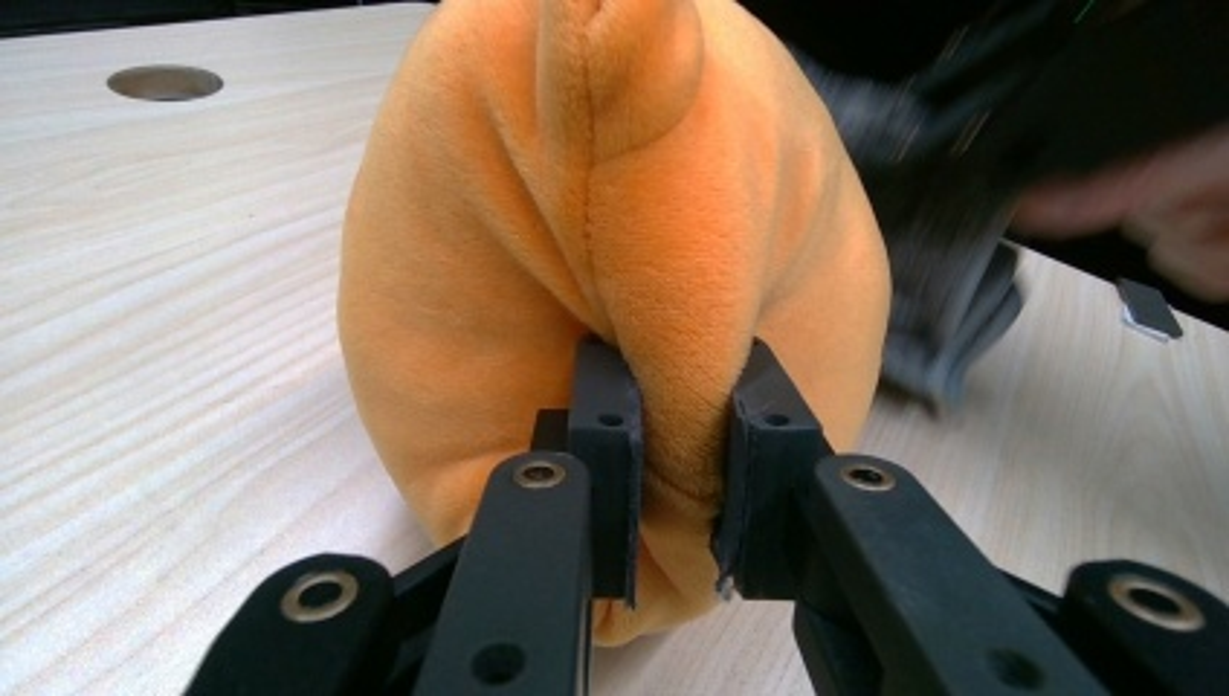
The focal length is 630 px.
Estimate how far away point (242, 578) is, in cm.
14.0
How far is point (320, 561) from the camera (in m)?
0.061
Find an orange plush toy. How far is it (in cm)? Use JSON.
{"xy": [607, 189], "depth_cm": 7.7}
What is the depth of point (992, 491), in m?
0.203
